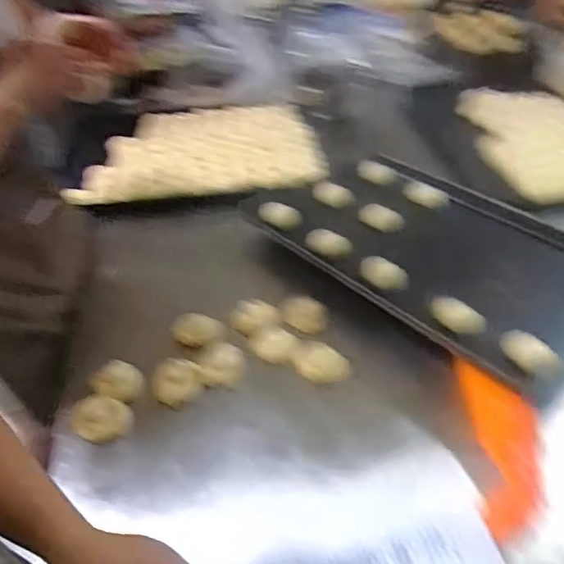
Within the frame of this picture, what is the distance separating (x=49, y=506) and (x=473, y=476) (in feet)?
1.507

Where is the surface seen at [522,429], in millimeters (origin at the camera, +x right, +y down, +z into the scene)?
(287, 175, 606)

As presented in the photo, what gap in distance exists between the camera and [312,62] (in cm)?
132.5

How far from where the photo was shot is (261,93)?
49.51 inches

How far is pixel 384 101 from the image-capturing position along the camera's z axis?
1.288 meters

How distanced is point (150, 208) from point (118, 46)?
16.73 inches

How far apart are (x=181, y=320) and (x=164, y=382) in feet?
0.350

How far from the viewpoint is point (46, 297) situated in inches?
30.49

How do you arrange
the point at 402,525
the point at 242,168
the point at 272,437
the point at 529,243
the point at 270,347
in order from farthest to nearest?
the point at 242,168, the point at 529,243, the point at 270,347, the point at 272,437, the point at 402,525

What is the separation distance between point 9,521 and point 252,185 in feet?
2.472

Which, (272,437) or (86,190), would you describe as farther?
(86,190)

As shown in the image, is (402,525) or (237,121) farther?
(237,121)

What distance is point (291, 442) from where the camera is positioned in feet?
2.180

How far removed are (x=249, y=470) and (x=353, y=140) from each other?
0.893m

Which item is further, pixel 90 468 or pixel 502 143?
pixel 502 143

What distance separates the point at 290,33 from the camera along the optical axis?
4.490ft

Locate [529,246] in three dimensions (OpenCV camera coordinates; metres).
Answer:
(0.457, -0.066, 0.938)

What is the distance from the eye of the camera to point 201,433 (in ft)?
2.158

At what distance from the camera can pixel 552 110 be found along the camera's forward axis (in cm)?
118.7

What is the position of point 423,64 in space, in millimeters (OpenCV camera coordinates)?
(381, -587, 1373)

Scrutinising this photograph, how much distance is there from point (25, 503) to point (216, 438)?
0.926 ft

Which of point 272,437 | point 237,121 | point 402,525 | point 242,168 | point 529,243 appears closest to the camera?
point 402,525

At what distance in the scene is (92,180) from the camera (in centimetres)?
101.1
